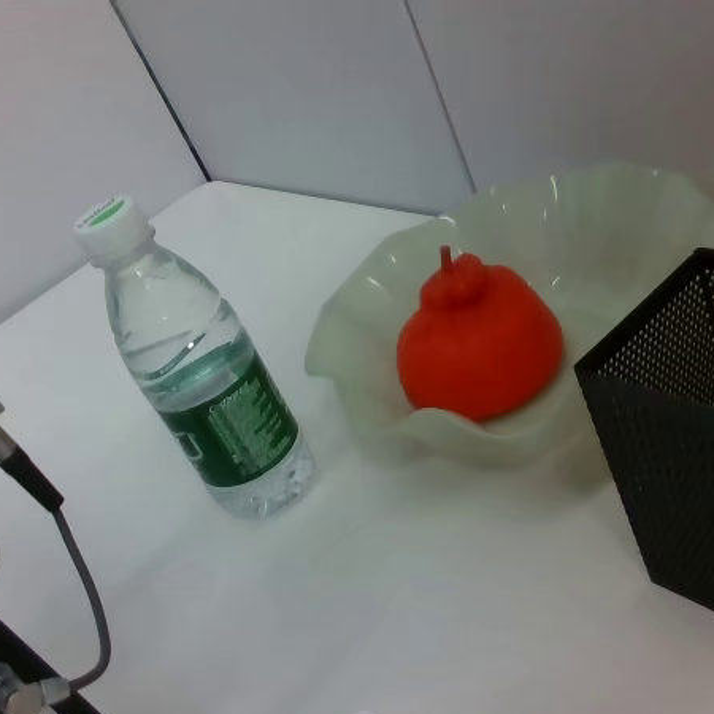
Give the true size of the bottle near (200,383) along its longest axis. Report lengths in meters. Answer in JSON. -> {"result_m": 0.178}
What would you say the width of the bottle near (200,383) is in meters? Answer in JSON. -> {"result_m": 0.058}
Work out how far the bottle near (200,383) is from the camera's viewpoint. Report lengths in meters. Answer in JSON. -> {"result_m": 0.455}
